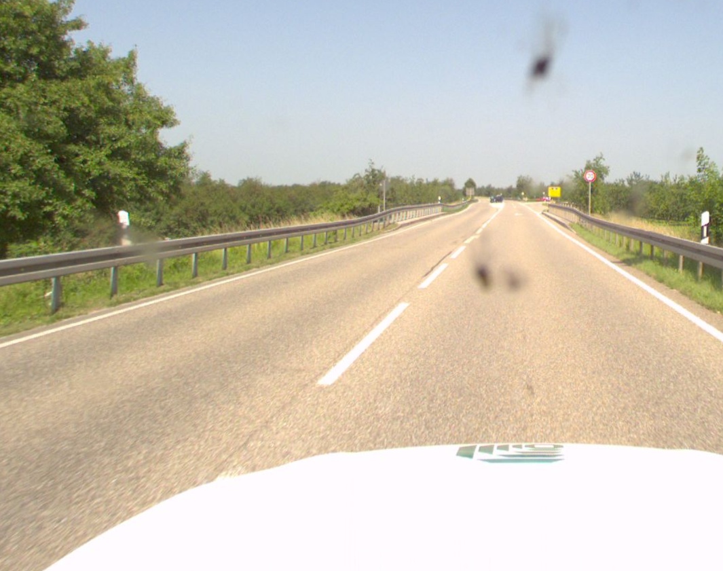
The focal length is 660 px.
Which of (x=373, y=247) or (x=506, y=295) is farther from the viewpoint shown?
(x=373, y=247)

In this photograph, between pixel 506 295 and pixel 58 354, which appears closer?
pixel 58 354

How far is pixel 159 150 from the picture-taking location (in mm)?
16583

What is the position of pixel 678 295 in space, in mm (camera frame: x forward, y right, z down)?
(9510, 4901, 193)

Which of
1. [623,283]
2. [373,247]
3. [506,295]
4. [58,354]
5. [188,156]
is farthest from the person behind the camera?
[373,247]

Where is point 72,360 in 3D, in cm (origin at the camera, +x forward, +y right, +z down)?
(712, -261, 64)

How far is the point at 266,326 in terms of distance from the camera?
8.43 m

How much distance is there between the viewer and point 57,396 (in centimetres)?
597

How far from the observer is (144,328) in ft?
28.4

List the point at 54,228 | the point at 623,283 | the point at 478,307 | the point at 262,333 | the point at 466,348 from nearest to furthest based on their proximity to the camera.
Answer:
the point at 466,348 < the point at 262,333 < the point at 478,307 < the point at 623,283 < the point at 54,228

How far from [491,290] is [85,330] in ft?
18.7

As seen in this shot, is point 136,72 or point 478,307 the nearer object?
point 478,307

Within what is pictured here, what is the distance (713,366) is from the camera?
18.0 feet

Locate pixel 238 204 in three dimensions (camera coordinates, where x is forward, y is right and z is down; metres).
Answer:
(71.46, -11.83, -8.51)

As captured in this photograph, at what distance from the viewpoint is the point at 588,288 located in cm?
1063

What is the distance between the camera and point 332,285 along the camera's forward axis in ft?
39.7

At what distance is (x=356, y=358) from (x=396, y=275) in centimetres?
686

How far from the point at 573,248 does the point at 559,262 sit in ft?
14.5

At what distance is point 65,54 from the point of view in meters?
17.9

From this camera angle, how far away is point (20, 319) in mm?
10649

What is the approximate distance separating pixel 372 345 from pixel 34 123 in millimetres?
10403

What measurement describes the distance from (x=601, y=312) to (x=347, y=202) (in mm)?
58047

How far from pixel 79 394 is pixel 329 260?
37.4 ft
